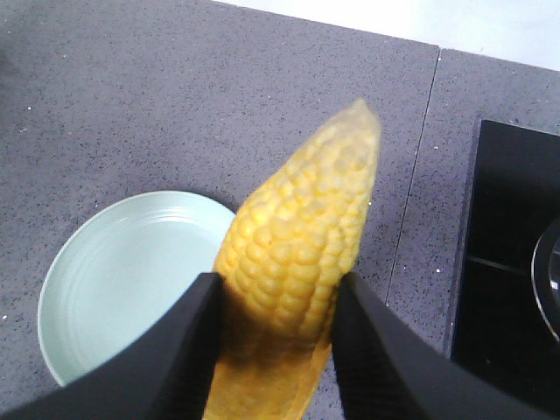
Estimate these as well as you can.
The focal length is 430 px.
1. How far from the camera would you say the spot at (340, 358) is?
10.7 centimetres
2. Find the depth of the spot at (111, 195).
45.9 centimetres
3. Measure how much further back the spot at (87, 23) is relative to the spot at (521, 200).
15.2 centimetres
